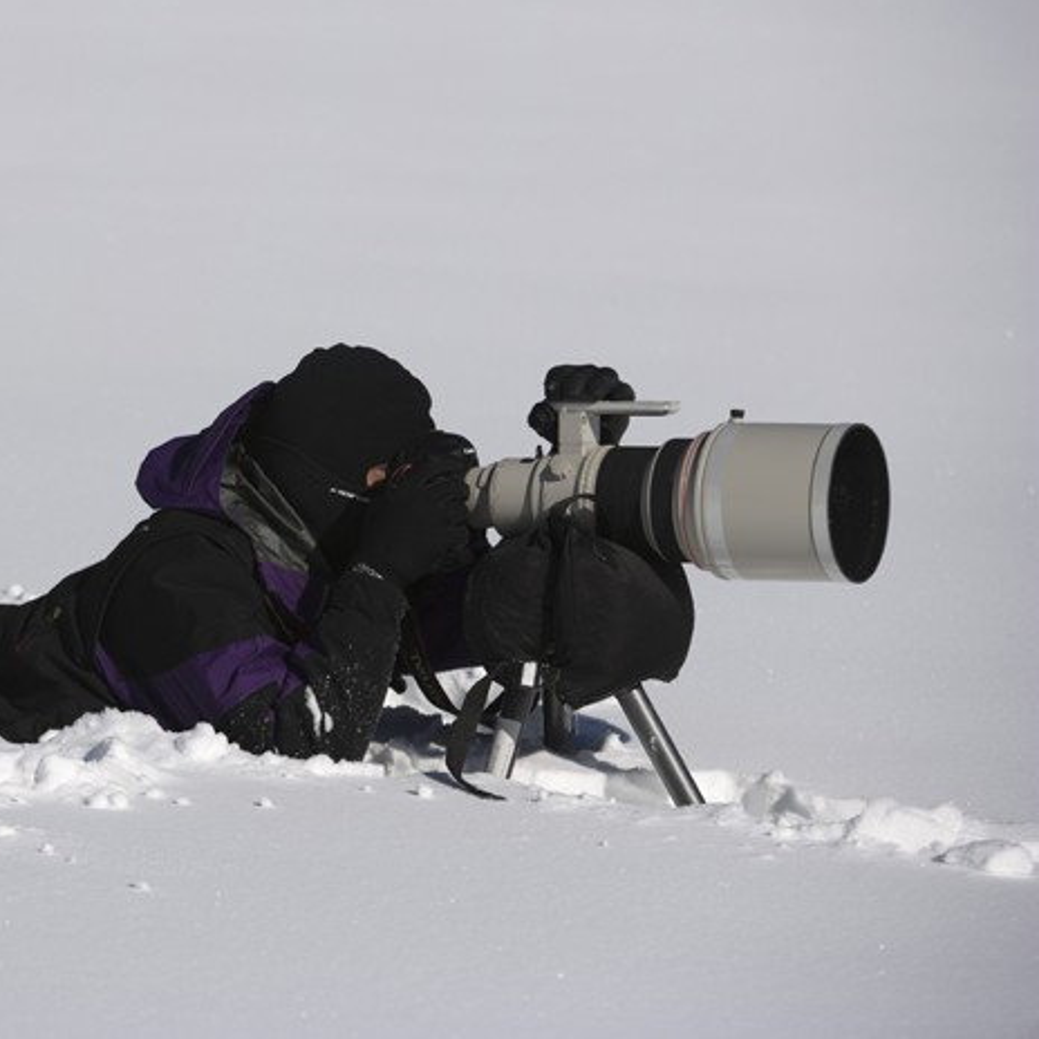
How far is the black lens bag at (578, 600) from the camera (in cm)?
679.7
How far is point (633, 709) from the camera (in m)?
7.05
